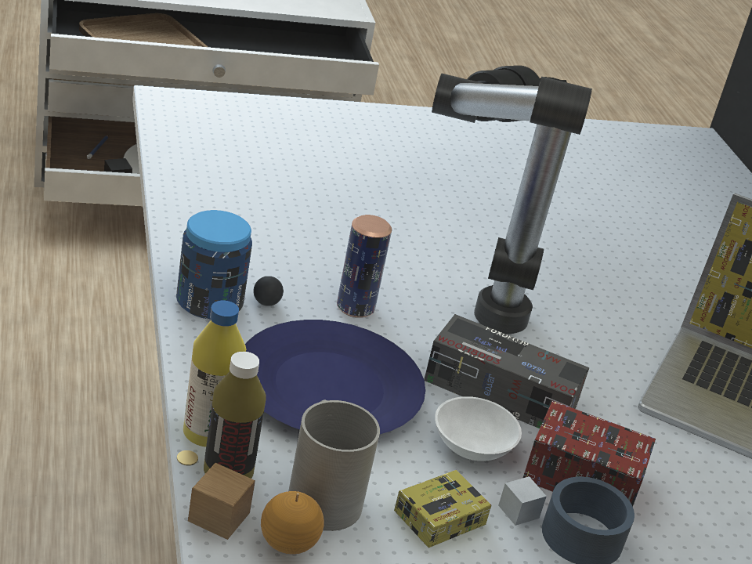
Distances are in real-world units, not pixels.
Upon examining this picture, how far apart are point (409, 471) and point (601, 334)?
1.456 feet

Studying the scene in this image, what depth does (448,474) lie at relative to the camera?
1.459 metres

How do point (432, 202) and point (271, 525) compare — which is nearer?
point (271, 525)

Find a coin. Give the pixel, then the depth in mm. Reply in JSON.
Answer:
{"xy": [187, 457], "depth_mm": 1449}

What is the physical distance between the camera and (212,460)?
4.635ft

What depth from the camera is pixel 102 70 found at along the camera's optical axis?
2717mm

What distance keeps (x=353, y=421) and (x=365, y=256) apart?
0.330 m

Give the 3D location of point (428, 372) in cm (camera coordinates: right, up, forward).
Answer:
(6.7, -11.4, 164.0)

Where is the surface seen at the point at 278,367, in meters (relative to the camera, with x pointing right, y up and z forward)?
(-0.121, -0.106, 1.612)

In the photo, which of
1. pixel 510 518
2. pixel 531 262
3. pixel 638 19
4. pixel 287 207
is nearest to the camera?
pixel 510 518

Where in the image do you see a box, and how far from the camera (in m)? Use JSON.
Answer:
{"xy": [442, 508], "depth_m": 1.409}

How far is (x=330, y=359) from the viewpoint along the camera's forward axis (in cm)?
164.6

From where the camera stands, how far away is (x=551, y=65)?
4247 mm

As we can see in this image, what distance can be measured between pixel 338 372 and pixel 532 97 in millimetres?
417

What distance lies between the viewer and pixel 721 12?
5005mm

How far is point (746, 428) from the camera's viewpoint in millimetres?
1664

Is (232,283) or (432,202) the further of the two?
(432,202)

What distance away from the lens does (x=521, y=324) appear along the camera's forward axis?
5.798 ft

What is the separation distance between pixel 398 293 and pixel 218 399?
1.609 ft
